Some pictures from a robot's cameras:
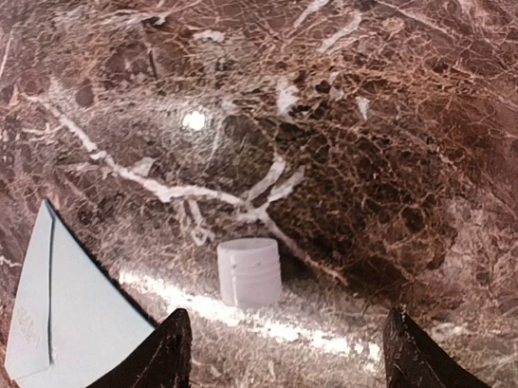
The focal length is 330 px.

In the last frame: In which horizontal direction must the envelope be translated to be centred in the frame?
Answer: Right.
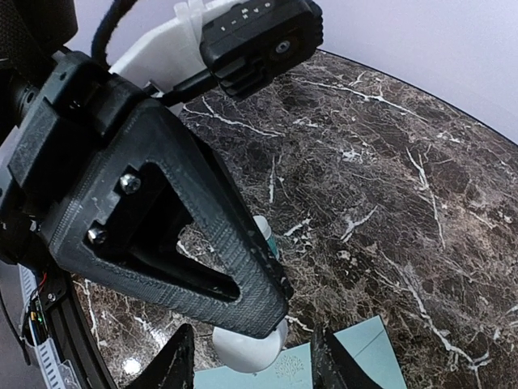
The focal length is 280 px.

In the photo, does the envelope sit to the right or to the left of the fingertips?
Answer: Right.
